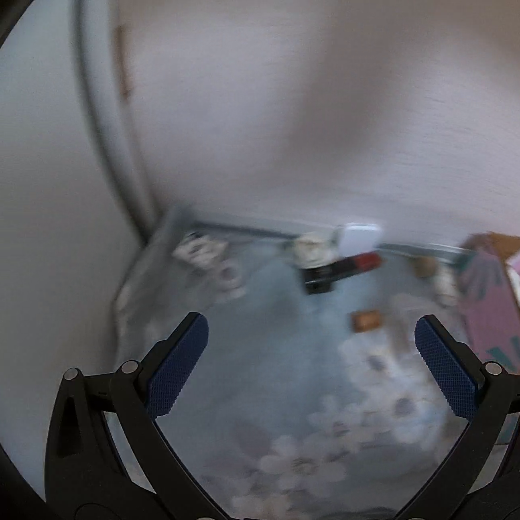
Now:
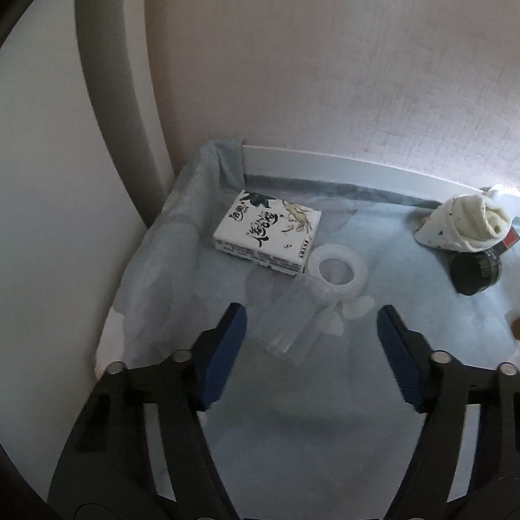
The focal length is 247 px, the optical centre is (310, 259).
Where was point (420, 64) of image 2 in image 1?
[265, 161]
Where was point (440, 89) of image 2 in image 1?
[282, 172]
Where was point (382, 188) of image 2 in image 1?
[267, 228]
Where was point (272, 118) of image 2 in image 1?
[201, 192]
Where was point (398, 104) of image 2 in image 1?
[260, 184]
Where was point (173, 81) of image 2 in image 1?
[153, 170]
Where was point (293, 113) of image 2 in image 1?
[210, 190]
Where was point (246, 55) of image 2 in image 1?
[183, 163]
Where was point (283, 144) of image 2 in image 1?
[209, 204]
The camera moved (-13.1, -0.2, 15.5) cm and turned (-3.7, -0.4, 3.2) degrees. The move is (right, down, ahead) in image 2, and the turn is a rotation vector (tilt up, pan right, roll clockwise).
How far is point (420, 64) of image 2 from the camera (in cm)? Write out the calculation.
In image 1: (265, 161)
Lens distortion: too large to triangulate
Depth ≈ 11.3 cm
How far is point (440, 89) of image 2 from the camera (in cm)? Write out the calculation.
In image 1: (282, 172)
Lens distortion: too large to triangulate
Depth ≈ 12.5 cm
